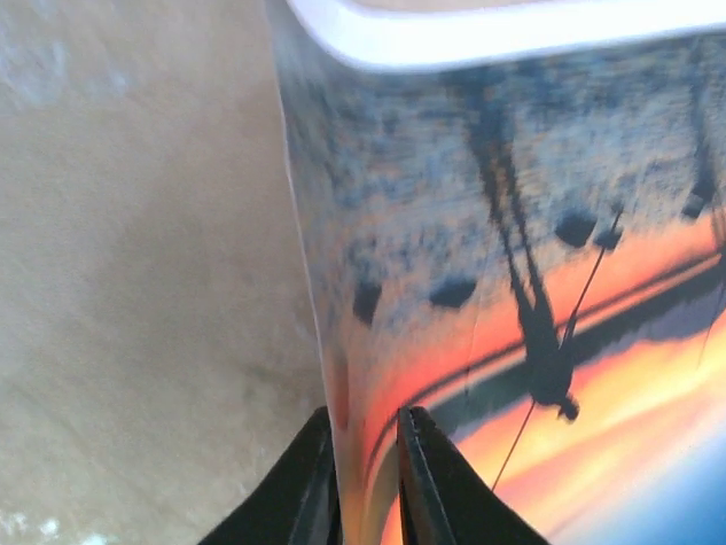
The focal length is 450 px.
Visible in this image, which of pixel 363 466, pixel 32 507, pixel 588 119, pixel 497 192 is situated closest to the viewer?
pixel 32 507

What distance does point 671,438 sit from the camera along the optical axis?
0.178 m

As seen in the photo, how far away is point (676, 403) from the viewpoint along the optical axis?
0.592ft

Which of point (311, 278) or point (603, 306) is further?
point (603, 306)

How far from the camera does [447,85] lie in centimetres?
14.3

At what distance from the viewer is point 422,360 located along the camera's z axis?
133 mm

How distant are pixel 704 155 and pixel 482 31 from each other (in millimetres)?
126

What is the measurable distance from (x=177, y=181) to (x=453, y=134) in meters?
0.084

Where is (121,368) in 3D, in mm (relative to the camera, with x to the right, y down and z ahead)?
(-56, 22, 104)

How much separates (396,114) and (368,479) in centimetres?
10.5

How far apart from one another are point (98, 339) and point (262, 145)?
0.062m

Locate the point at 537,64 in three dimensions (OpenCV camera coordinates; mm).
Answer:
(63, -75, 160)

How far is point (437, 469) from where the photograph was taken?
66mm

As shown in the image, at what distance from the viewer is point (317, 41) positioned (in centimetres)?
12.6

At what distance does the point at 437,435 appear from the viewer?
3.05 inches

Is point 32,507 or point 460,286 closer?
point 32,507

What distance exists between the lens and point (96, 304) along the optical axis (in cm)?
10.3

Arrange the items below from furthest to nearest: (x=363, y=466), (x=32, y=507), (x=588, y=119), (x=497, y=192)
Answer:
(x=588, y=119) → (x=497, y=192) → (x=363, y=466) → (x=32, y=507)

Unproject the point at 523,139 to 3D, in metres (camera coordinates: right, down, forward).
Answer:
(0.056, -0.046, 0.155)

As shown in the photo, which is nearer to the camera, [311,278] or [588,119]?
[311,278]

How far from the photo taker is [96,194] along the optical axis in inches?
4.09

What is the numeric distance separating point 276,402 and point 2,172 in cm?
8.1
